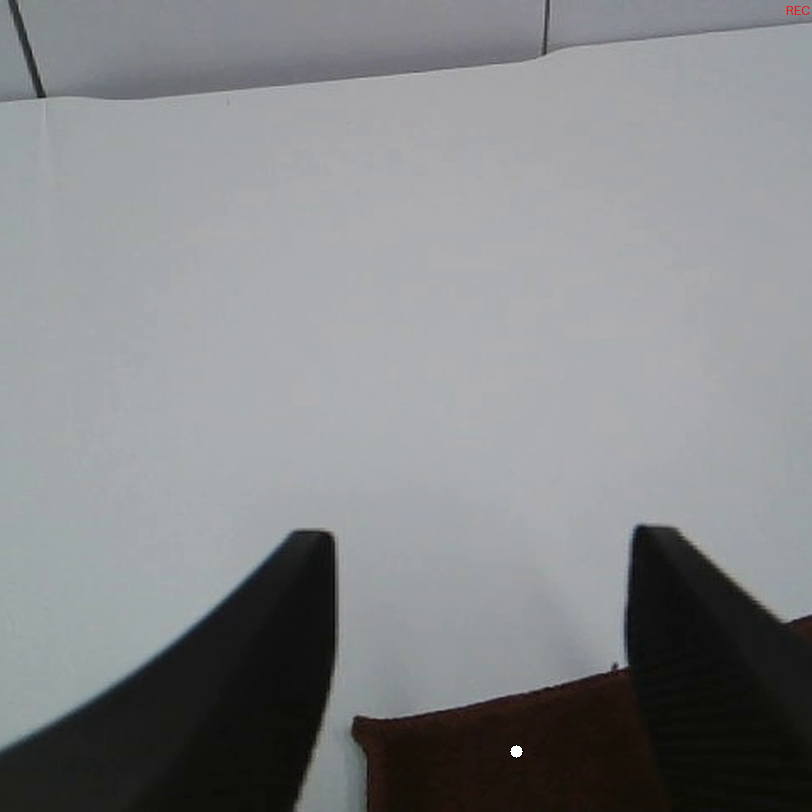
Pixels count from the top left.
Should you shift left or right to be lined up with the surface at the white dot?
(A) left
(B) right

B

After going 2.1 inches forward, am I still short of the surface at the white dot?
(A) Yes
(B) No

A

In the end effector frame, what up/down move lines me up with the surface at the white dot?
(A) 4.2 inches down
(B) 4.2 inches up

A

